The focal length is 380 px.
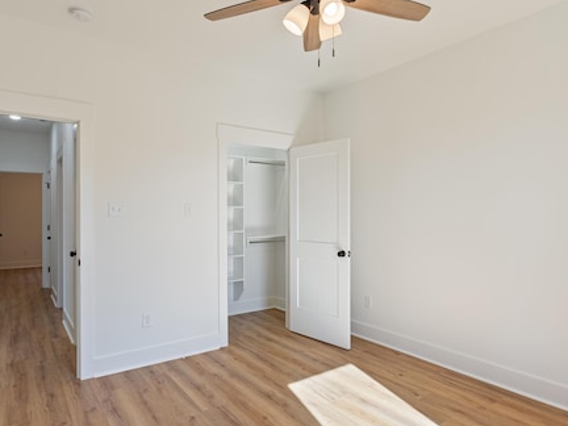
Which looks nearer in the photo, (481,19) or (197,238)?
(481,19)

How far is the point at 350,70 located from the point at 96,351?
330cm

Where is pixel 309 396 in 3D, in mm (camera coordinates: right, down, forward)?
(182, 1288, 2650)

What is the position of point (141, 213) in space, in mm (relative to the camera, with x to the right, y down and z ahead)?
(-1188, 7, 3187)

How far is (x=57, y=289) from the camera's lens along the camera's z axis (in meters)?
5.30

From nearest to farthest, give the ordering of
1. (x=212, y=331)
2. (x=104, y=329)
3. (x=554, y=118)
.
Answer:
1. (x=554, y=118)
2. (x=104, y=329)
3. (x=212, y=331)

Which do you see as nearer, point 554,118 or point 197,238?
point 554,118

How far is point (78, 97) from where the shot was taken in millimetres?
2922

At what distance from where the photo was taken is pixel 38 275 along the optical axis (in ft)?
26.0

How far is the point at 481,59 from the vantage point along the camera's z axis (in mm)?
2924

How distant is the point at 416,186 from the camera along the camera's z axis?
135 inches

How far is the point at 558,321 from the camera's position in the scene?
252 cm

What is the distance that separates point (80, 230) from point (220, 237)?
1.18 meters

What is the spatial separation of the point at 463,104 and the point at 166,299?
2.96m

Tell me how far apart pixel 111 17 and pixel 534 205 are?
3211 millimetres

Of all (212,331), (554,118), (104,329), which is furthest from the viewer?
(212,331)

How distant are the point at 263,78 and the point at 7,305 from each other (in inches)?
186

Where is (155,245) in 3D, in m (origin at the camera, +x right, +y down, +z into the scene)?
(-1.09, 0.28, 3.26)

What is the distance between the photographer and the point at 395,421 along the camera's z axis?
7.63ft

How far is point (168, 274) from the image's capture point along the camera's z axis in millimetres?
3329

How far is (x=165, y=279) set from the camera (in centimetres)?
330

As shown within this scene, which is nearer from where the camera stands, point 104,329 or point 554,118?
point 554,118

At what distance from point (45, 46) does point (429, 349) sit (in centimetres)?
386
